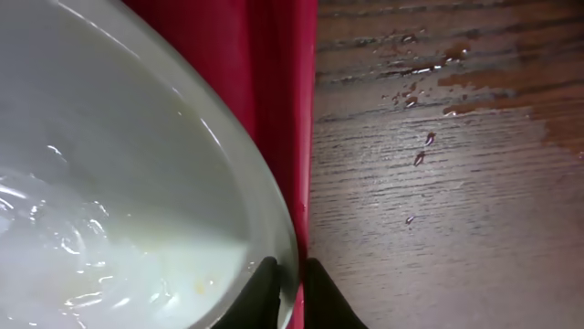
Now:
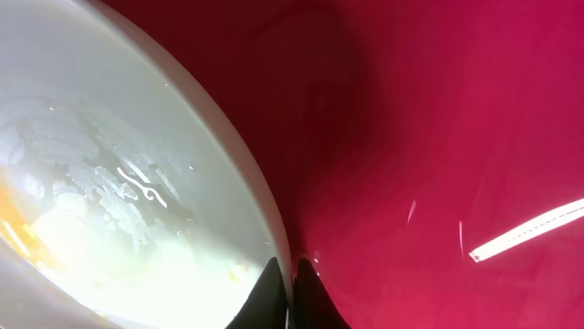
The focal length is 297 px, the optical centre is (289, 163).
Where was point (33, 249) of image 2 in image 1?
out of view
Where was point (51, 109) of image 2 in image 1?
out of view
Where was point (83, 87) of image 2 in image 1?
out of view
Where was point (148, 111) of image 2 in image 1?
out of view
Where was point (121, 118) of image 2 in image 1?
out of view
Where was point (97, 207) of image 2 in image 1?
out of view
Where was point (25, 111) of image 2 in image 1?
out of view
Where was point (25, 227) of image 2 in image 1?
out of view
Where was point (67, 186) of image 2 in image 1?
out of view
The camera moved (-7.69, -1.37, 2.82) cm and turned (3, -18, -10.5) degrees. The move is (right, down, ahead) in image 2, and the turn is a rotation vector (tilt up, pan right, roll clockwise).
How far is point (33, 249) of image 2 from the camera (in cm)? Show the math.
In image 1: out of view, so can't triangulate
Depth by eye: about 13.9 cm
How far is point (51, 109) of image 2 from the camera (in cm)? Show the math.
In image 1: out of view, so can't triangulate
Depth by eye: about 10.7 cm
